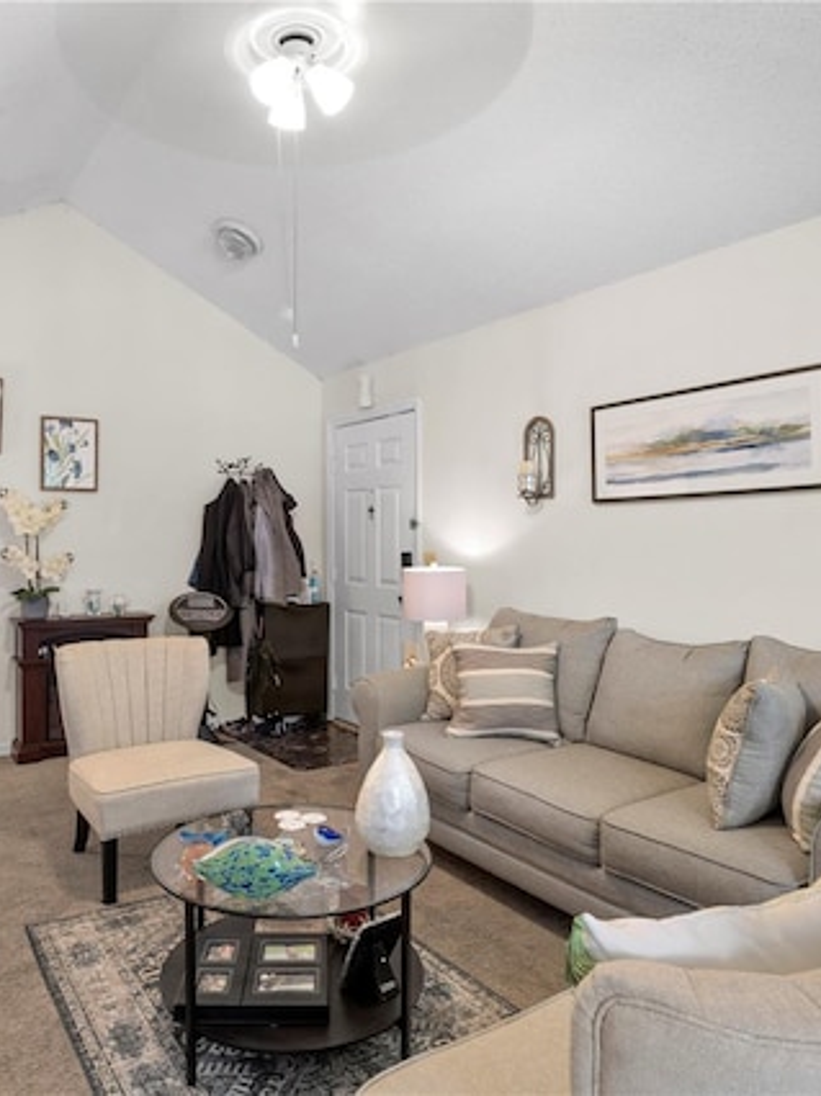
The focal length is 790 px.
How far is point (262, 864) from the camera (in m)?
1.92
